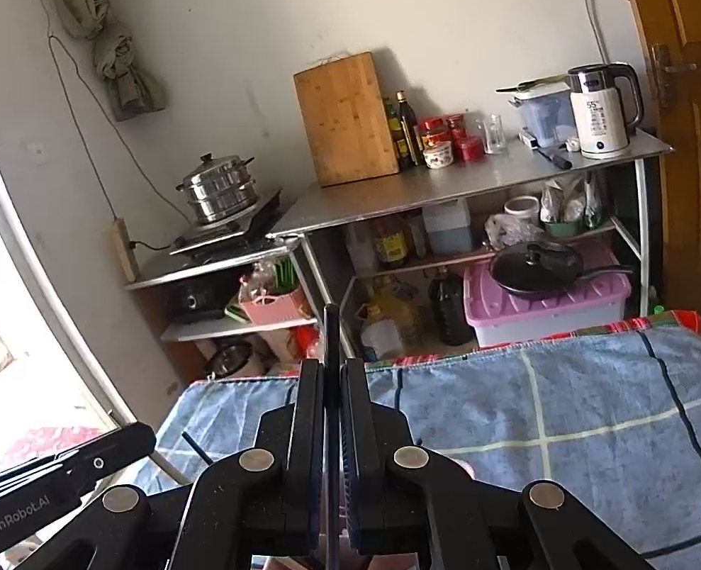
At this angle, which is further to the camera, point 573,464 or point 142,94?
point 142,94

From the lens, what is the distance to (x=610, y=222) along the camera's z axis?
132.3 cm

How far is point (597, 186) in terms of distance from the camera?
1319mm

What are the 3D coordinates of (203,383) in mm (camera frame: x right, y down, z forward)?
(-253, 174, 715)

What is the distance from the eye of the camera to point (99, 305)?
54.30 inches

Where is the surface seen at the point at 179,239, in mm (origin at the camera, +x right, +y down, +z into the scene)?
(-599, -155, 1447)

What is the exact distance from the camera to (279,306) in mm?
1405

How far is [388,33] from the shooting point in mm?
1346

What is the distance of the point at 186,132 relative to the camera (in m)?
1.663

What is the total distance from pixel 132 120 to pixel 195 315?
868 millimetres

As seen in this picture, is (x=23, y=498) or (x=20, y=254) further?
(x=20, y=254)

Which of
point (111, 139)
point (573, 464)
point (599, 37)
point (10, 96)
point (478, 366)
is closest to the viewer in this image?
point (573, 464)

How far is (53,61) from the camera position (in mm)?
1180

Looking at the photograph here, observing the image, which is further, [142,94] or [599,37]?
[142,94]

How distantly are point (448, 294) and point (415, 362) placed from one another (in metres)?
1.075

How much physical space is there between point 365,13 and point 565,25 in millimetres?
717

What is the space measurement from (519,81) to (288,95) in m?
0.854

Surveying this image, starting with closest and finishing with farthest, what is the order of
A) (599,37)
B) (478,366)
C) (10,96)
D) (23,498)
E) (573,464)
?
1. (23,498)
2. (573,464)
3. (478,366)
4. (10,96)
5. (599,37)

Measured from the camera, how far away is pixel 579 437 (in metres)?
0.394

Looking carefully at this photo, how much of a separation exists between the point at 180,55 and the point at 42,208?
0.831m

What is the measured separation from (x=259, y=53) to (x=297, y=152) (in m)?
0.423

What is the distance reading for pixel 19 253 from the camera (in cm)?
115.0

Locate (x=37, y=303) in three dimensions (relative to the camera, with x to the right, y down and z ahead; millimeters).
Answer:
(-1060, 78, 1211)
